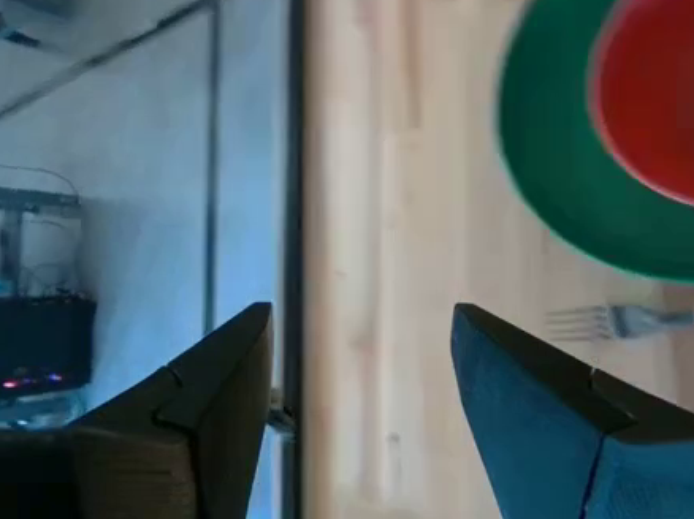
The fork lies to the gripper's right.
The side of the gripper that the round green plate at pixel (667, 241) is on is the right.
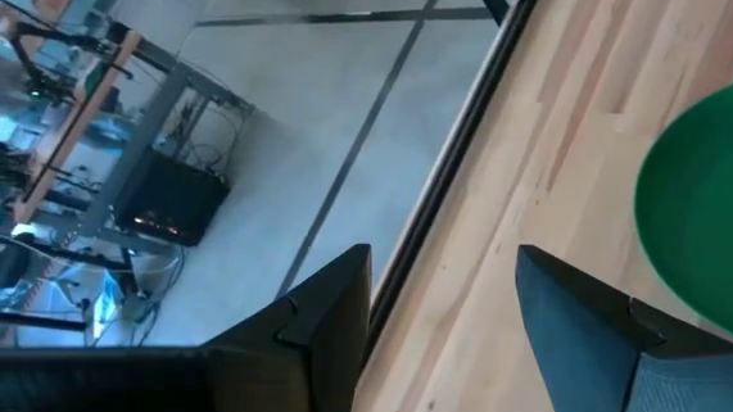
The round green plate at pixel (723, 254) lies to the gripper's right.
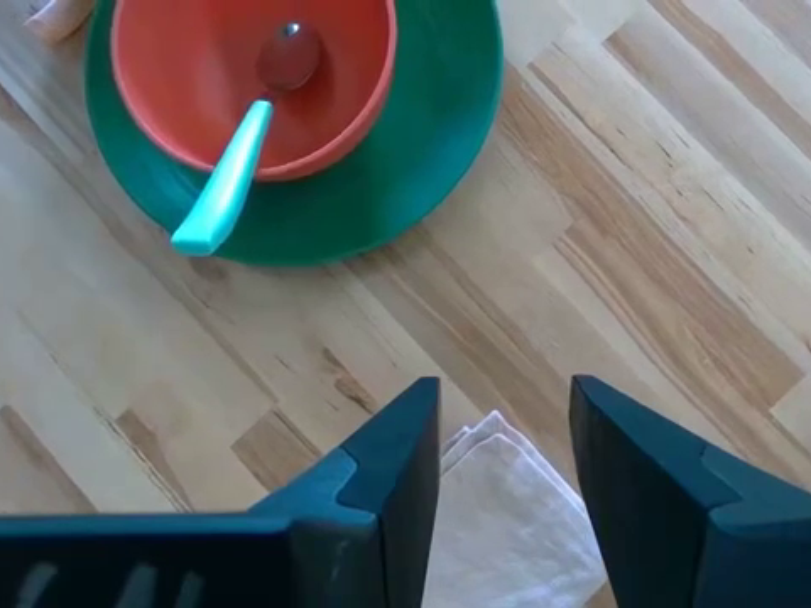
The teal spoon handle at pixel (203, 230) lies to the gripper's left.
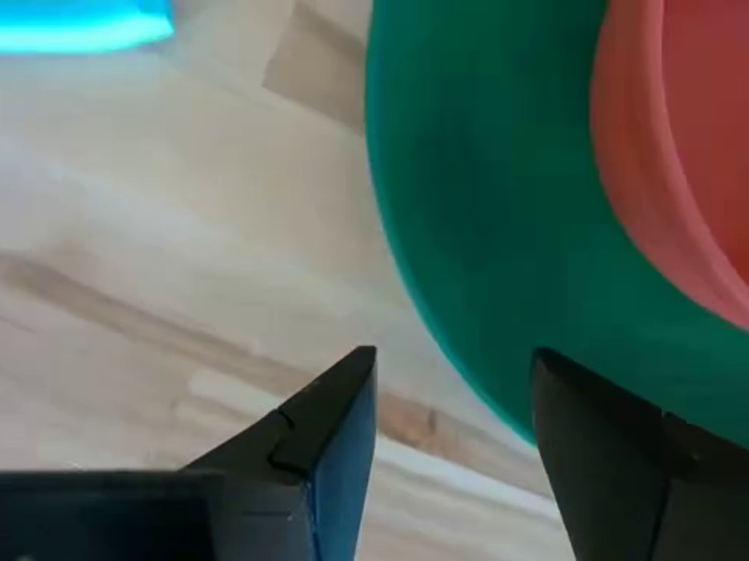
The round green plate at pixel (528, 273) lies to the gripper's right.
